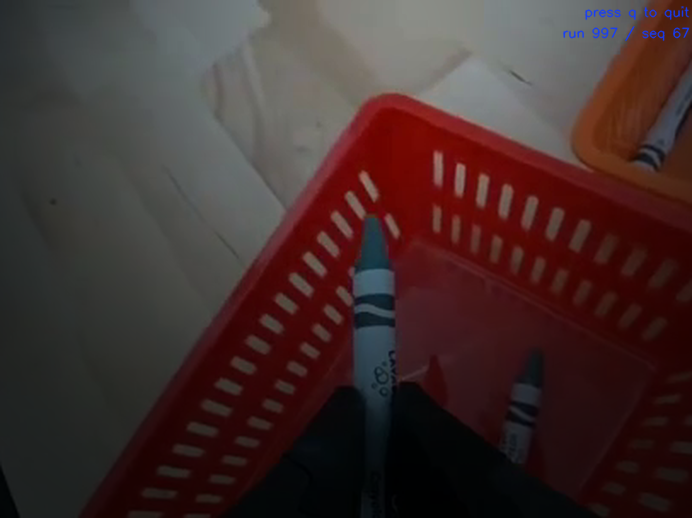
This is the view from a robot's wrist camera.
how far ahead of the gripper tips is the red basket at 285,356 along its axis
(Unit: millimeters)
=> 57 mm
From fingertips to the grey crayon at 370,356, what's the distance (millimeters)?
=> 13 mm
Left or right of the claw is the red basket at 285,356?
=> left
